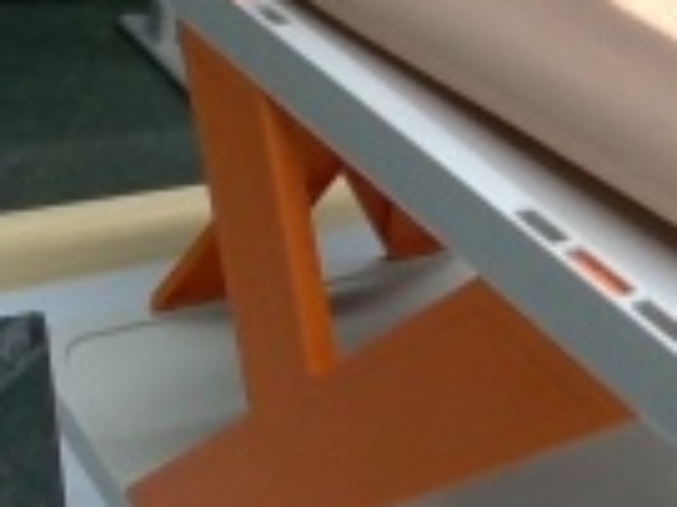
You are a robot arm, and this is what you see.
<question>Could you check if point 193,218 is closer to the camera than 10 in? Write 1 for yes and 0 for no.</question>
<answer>0</answer>
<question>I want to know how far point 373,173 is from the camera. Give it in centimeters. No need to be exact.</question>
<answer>20 cm</answer>
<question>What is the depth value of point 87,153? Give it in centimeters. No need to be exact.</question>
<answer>190 cm</answer>
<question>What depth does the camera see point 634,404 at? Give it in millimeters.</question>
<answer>153 mm</answer>
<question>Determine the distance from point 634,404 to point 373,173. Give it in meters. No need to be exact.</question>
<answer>0.07 m</answer>
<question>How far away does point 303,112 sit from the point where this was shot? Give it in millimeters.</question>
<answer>212 mm</answer>
